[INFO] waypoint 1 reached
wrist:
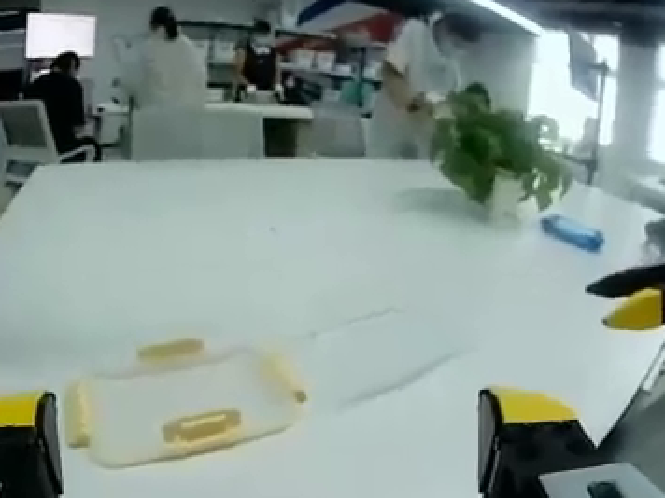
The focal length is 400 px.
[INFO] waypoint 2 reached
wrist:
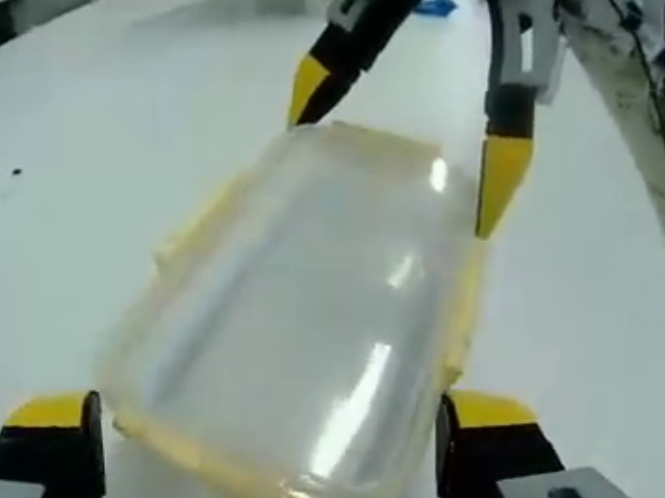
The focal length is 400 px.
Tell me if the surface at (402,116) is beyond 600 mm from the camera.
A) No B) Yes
A
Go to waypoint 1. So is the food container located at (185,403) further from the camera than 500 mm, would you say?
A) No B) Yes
A
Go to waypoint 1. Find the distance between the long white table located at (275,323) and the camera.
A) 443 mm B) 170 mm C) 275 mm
A
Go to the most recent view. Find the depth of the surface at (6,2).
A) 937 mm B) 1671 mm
B
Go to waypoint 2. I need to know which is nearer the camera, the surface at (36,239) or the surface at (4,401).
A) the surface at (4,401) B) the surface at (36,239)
A
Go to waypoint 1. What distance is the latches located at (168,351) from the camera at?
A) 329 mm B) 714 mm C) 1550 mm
A
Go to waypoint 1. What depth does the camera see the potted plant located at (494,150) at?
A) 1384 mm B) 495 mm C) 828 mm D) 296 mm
C
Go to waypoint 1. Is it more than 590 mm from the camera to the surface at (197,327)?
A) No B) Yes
A
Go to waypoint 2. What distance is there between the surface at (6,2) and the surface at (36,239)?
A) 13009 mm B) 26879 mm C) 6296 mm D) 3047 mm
D
